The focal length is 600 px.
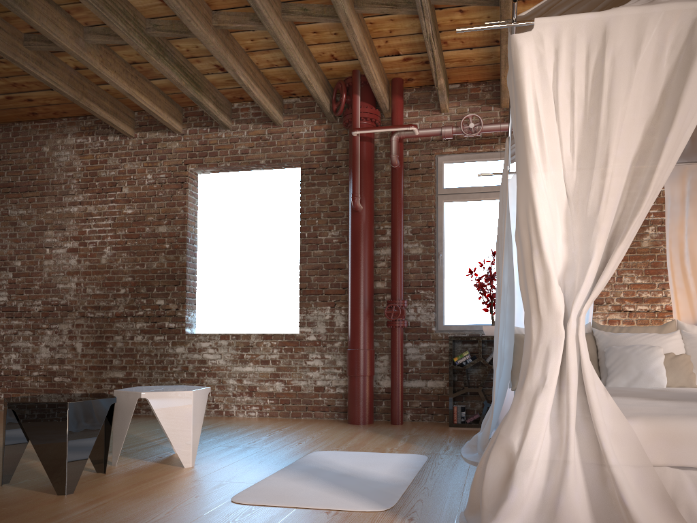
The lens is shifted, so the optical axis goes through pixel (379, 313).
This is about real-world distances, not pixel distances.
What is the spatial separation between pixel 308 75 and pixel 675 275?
11.4 ft

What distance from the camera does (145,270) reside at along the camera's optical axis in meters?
6.63

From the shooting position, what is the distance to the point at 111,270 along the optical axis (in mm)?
6720

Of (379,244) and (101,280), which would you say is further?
(101,280)

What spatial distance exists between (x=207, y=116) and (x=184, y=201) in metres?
0.95

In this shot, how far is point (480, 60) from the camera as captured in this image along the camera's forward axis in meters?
5.56

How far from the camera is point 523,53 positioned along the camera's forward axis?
2.38 m

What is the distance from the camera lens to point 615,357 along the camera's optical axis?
4004mm

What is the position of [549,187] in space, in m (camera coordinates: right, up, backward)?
(0.67, 0.49, -2.36)

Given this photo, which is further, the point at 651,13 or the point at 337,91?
the point at 337,91

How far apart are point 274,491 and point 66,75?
4.72 meters

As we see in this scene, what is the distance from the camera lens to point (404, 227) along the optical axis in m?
6.06

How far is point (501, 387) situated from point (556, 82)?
2.24 metres

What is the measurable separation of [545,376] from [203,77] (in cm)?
499

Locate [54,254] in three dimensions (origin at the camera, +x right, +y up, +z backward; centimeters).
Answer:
(-371, 68, -687)

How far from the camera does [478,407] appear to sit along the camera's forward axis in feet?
19.1

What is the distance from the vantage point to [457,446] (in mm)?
4577

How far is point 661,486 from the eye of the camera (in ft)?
7.31

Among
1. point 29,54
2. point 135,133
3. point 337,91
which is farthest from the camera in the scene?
point 135,133

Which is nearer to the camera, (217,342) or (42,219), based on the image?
(217,342)

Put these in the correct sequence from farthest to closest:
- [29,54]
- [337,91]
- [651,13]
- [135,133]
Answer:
1. [135,133]
2. [337,91]
3. [29,54]
4. [651,13]

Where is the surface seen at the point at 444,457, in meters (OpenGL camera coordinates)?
(0.46, -0.99, -4.15)

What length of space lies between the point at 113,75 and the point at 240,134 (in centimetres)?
140
